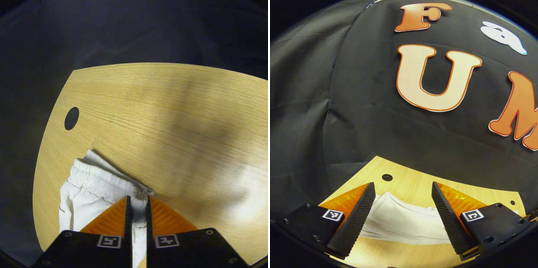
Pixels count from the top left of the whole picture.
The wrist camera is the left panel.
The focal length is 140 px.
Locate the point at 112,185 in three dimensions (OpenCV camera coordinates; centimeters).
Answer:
(-2.6, 7.1, 15.8)

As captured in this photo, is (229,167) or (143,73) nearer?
(229,167)

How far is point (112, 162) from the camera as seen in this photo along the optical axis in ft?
0.60

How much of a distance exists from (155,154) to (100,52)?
40.1 centimetres

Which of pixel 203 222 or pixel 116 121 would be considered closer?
pixel 203 222

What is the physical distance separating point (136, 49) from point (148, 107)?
13.62 inches

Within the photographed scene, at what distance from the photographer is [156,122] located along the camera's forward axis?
0.17 m

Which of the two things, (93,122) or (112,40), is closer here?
(93,122)

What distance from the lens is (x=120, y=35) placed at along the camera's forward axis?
0.33 m

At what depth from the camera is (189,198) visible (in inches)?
4.66

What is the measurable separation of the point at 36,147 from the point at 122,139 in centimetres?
32.1

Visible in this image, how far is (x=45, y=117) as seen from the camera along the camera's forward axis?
1.142 feet

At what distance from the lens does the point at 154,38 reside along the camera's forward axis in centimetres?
36.3

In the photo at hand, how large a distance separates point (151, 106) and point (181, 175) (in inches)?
4.07

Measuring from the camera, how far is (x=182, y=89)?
6.25 inches

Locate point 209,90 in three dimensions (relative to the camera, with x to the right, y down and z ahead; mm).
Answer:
(88, -58, 139)

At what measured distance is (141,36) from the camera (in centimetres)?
35.3
